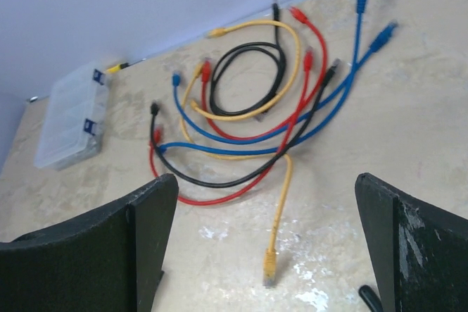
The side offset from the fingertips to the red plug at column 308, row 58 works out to 54 millimetres to the right.
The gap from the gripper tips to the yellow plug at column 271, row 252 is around 189 millimetres.
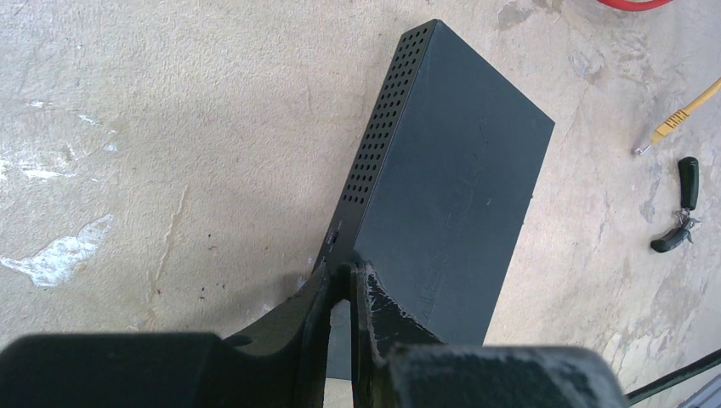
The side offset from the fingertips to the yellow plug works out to 256 millimetres to the right.
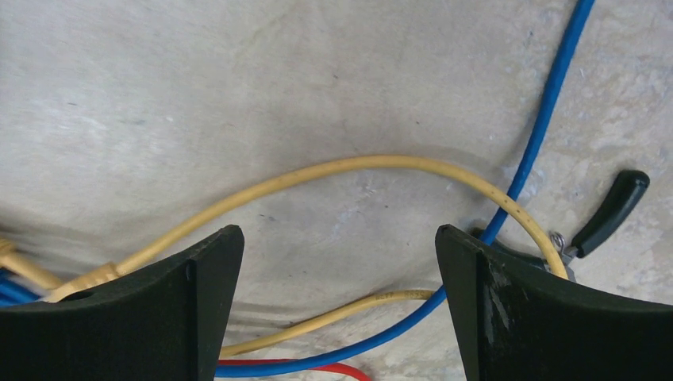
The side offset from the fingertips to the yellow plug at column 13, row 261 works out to 141 millimetres to the left.
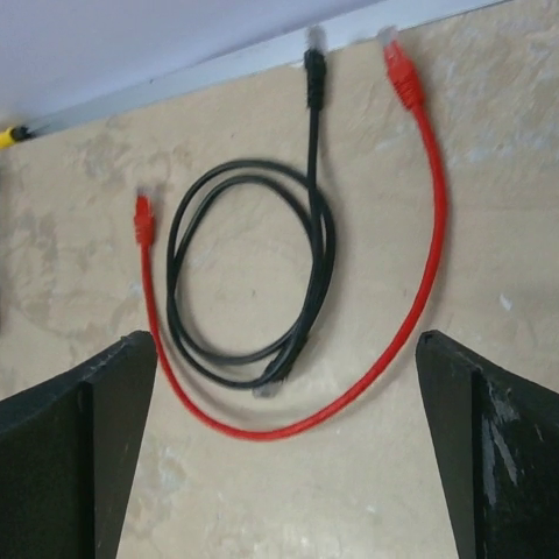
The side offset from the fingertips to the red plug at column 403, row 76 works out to 59 millimetres to the right.
